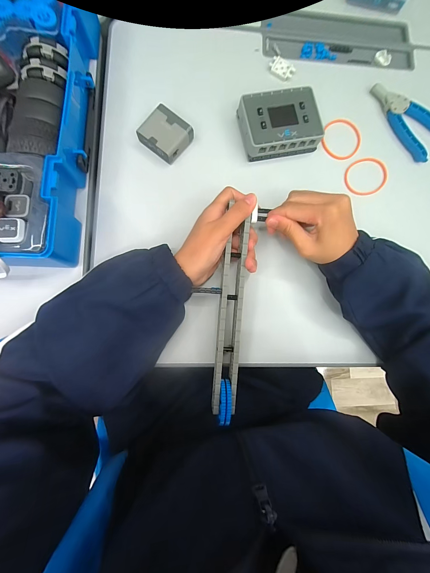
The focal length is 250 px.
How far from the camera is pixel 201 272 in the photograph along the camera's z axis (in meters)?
0.272

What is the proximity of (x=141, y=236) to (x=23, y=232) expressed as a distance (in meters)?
0.125

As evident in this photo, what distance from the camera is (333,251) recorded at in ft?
0.909

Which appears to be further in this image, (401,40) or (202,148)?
(401,40)

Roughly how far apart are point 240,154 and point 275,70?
141 millimetres

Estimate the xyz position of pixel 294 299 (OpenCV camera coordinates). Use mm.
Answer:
(106, 17, 331)

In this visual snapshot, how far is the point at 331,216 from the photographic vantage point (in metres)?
0.260

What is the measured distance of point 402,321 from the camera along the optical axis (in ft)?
0.938

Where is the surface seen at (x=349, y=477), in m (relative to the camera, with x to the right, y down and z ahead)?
(0.109, 0.156, 0.203)

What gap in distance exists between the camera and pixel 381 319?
29.5 centimetres

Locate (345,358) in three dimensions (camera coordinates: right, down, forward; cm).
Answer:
(17.6, 9.7, 33.5)

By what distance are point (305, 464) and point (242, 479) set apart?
6.0 centimetres

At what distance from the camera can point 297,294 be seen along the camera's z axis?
1.087 feet

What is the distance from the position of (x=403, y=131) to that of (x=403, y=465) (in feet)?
1.380

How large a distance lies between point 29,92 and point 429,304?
500 millimetres

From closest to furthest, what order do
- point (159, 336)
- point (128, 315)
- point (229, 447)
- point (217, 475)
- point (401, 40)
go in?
point (217, 475) → point (229, 447) → point (128, 315) → point (159, 336) → point (401, 40)

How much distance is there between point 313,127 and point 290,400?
1.293 ft

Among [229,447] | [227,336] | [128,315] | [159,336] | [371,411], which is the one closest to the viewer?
[229,447]

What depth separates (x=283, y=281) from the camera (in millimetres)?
333

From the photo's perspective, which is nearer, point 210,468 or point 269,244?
point 210,468

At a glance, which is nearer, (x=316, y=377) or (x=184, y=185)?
(x=184, y=185)

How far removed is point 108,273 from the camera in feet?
0.944

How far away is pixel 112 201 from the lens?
0.328 m
